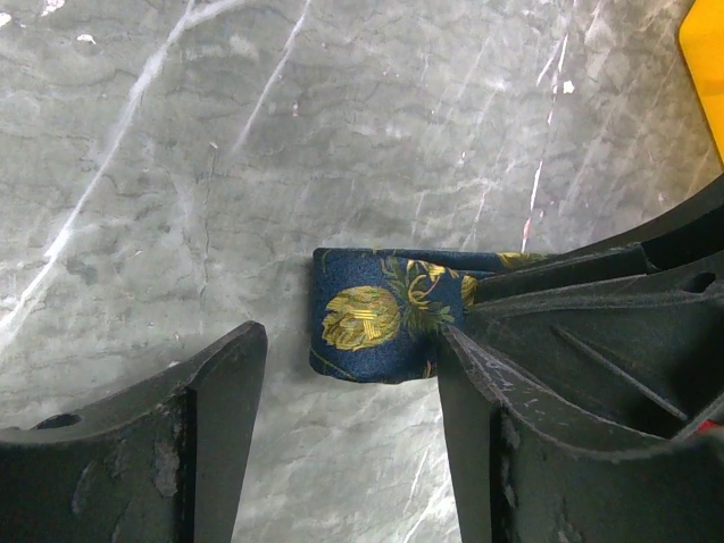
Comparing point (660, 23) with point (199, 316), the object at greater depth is point (660, 23).
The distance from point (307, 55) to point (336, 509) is 0.170 m.
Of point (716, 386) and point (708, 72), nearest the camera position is point (716, 386).
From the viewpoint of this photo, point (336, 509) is 0.196 m away.
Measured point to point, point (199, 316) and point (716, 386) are 0.159 m apart.
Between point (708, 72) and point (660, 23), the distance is 0.041 m.
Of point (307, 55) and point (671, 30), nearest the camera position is point (307, 55).
